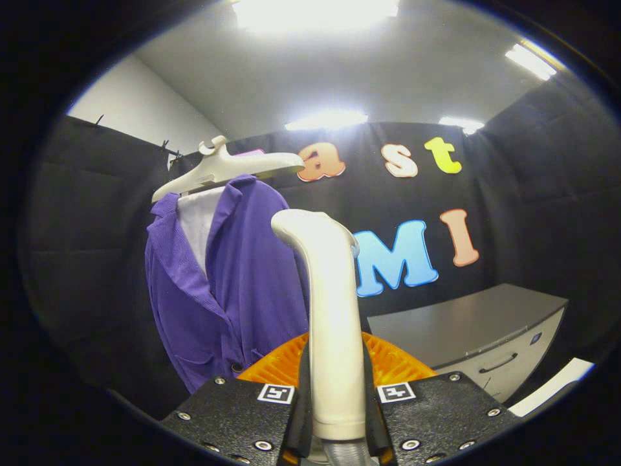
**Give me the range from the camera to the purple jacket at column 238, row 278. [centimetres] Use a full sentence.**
Seen from the camera, the purple jacket at column 238, row 278 lies at a depth of 31.9 cm.

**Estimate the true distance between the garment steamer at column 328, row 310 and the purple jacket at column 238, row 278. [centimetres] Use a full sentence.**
In the real scene, the garment steamer at column 328, row 310 and the purple jacket at column 238, row 278 are separated by 24.2 cm, point to point.

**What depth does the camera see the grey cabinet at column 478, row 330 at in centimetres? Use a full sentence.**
The range from the camera to the grey cabinet at column 478, row 330 is 30.7 cm.

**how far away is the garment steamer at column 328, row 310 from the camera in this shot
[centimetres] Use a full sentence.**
In camera coordinates, the garment steamer at column 328, row 310 has a depth of 11.5 cm.

